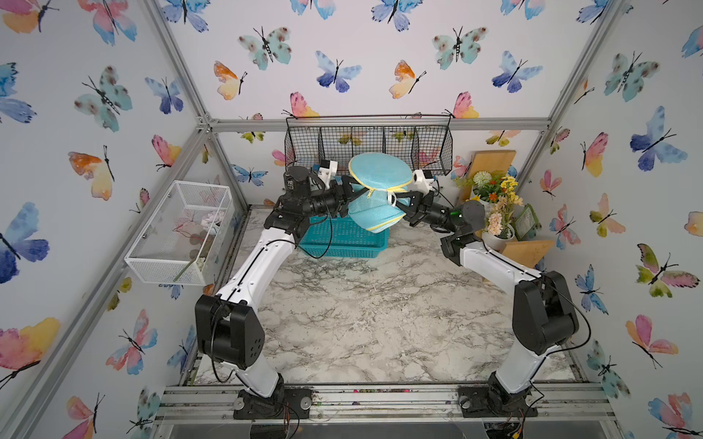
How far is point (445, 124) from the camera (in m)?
0.94
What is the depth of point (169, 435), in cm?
71.1
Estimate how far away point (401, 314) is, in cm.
92.3
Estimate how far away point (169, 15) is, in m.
0.74
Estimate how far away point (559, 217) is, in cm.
94.8
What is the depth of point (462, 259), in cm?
65.8
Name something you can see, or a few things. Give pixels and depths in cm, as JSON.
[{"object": "large white flower pot", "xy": [490, 183], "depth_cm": 99.4}, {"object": "green framed small sign", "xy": [527, 220], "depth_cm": 112.6}, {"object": "aluminium front rail", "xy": [572, 402], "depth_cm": 76.3}]
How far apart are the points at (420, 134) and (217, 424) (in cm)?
105.8
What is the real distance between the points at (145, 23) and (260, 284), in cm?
76.1
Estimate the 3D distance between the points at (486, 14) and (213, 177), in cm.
102.2
